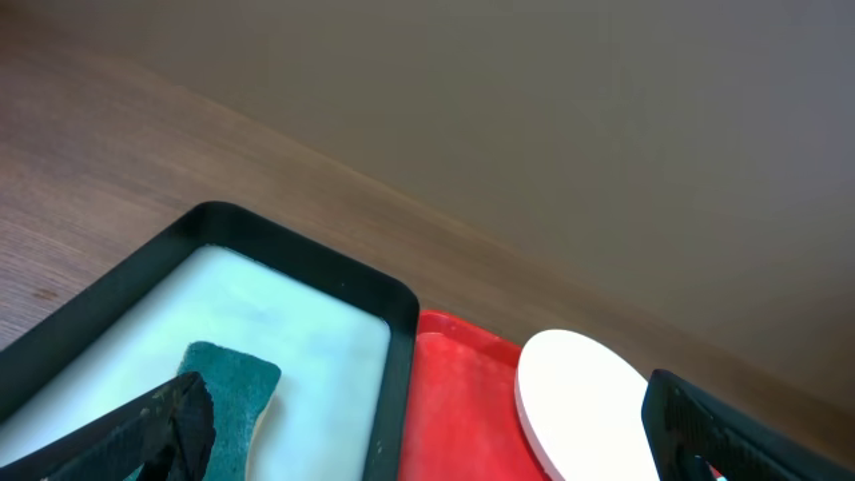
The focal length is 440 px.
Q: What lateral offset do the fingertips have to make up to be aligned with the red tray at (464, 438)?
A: 2.7cm to the right
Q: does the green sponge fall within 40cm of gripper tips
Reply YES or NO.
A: YES
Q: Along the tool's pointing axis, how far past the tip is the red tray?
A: About 14.9cm
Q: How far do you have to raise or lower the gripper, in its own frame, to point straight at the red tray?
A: 19.6cm down
